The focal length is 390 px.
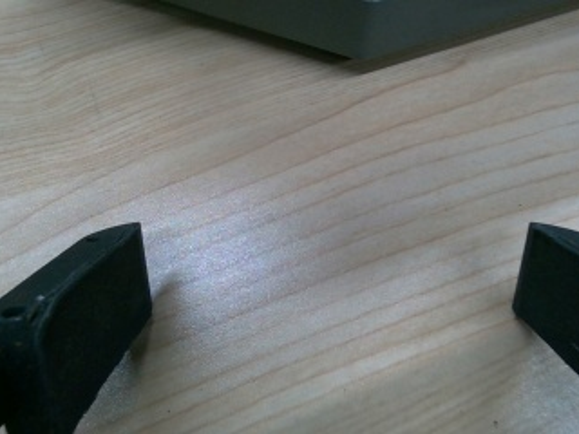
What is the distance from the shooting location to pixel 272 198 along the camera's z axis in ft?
0.471

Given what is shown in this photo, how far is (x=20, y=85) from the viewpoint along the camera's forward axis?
0.564 feet

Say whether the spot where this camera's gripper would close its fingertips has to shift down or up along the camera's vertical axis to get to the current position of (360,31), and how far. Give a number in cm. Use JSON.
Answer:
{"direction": "up", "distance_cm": 8.0}

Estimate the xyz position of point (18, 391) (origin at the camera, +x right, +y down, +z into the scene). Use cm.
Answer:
(-4.3, 2.8, 6.2)

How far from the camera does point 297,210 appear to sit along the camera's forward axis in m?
0.141

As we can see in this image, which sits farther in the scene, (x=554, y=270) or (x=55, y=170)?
(x=55, y=170)

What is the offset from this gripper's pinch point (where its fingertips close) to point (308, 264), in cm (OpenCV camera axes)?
(-0.4, 0.8, 1.8)

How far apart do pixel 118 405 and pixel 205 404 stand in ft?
0.083

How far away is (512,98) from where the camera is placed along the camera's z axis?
164 millimetres

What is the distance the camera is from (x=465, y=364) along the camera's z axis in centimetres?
11.6

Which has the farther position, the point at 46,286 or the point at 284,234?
the point at 284,234

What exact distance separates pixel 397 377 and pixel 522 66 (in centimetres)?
14.6

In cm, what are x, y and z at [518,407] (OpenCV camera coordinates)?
(6.5, 5.5, 11.0)

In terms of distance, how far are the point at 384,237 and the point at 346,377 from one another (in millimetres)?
48

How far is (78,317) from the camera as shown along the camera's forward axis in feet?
0.231

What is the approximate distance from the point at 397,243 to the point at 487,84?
0.088m

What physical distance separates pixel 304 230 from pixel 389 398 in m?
0.059

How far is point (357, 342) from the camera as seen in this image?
4.71 inches

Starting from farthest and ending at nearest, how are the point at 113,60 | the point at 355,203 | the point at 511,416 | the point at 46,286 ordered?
the point at 113,60 > the point at 355,203 > the point at 511,416 > the point at 46,286

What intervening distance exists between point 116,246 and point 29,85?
0.436 ft

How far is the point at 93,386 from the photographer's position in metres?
0.075

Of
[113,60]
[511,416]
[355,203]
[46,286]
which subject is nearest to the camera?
[46,286]

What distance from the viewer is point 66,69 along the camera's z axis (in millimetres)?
176

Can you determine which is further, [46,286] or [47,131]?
[47,131]

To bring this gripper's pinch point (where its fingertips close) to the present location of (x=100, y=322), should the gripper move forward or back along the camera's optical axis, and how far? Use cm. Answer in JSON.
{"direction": "back", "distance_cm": 3.6}

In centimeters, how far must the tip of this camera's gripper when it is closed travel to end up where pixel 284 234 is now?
2.6

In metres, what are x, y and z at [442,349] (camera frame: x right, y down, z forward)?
(0.046, 0.040, 0.118)
